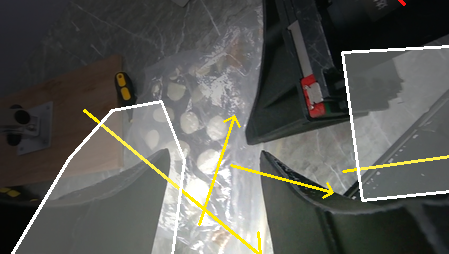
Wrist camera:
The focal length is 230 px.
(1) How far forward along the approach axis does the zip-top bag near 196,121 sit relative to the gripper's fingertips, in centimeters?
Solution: 14.4 centimeters
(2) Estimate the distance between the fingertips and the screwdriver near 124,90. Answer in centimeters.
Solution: 31.1 centimeters
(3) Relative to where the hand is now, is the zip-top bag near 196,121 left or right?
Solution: Left
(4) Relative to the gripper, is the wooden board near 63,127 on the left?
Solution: Yep
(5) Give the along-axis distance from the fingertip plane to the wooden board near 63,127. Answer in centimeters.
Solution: 20.4 centimeters
